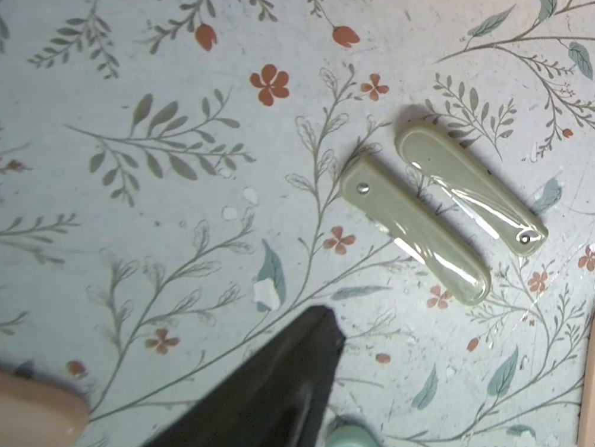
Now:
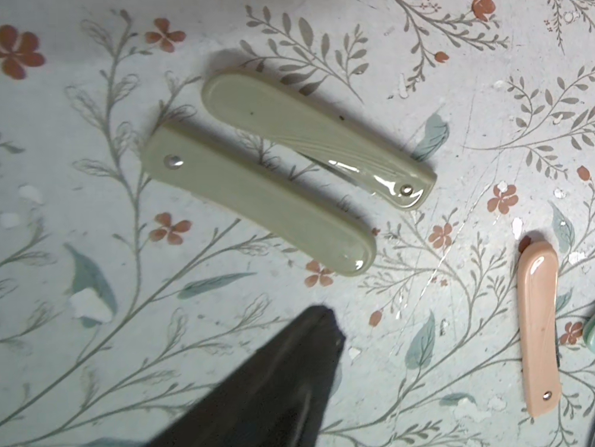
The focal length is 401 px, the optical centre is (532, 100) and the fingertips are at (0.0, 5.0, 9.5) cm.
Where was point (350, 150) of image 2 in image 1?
[490, 200]
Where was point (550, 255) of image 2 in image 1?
out of view
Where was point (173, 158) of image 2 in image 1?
[363, 185]
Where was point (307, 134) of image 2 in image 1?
[462, 182]
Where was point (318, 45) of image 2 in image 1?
[480, 110]
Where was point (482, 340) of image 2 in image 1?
[552, 380]
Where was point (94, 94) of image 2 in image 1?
[315, 124]
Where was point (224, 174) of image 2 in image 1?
[395, 203]
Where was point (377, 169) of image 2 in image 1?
[507, 218]
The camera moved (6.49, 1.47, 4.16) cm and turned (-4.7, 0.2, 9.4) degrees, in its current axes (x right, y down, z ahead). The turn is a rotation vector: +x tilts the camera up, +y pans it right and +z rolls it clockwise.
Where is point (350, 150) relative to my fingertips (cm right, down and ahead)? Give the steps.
In image 1: (490, 200)
Lens distortion: small
Corrected for the turn = (490, 200) rotated by (4.7, -0.2, -9.4) degrees = (503, 171)
Disparity in x = 503 - 350 = 153 px
Pixels from centre = 503 - 532 = -29 px
Depth = (focal length * move right - pixels from centre * move ahead) / disparity = (401 * 6.49 - (-29) * 4.16) / 153 = (2602.49 - (-120.64)) / 153 = 2723.13 / 153 = 17.8 cm
Right of the camera = (x - centre x) * depth / focal length = (350 - 532) * 17.8 / 401 = -8.1 cm
Down from the camera = (y - centre y) * depth / focal length = (150 - 100) * 17.8 / 401 = 2.2 cm
Offset = (right, down, depth) - fingertips = (-8.1, 2.2, 17.8) - (0.0, 5.0, 9.5) = (-8.1, -2.8, 8.3) cm
Would closing now pinch that exact spot? no
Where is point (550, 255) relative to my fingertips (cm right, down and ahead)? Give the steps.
In image 1: out of view, so can't triangulate
Estimated depth ≈ 22.3 cm
Right of the camera ≈ 1.0 cm
Down from the camera ≈ 8.1 cm
Offset = (right, down, depth) - fingertips = (1.0, 8.1, 22.3) - (0.0, 5.0, 9.5) = (1.0, 3.1, 12.8) cm
Would closing now pinch that exact spot? no
